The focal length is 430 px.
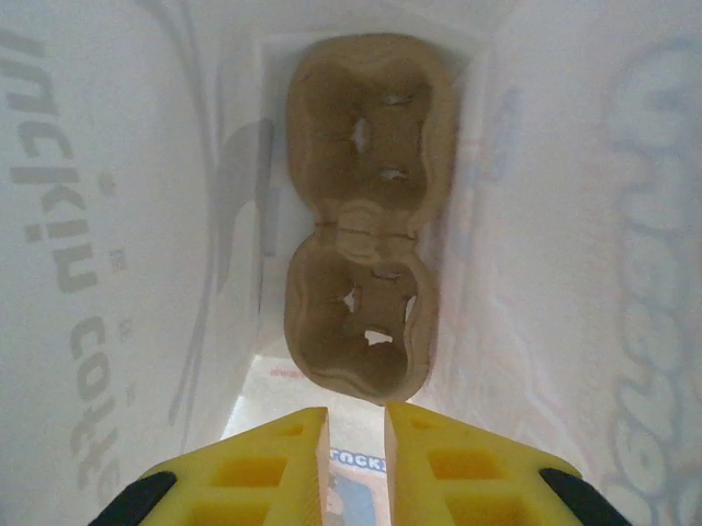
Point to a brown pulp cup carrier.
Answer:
[362,219]

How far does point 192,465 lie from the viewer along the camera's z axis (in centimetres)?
6.7

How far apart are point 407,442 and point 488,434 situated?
0.015 meters

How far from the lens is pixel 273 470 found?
0.231ft

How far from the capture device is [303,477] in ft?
0.210

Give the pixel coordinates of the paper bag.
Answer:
(132, 219)

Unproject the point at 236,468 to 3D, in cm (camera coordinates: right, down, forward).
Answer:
(-1.9, 3.4, 7.1)

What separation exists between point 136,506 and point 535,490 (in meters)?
0.054

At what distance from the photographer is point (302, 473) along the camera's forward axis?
65 millimetres

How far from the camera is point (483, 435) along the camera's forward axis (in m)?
0.074

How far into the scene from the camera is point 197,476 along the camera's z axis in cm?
6.4

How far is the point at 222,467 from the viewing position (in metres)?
0.069

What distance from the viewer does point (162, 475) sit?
0.209 ft

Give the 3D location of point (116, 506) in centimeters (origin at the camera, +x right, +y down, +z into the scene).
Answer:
(-3.1, 3.3, 5.7)
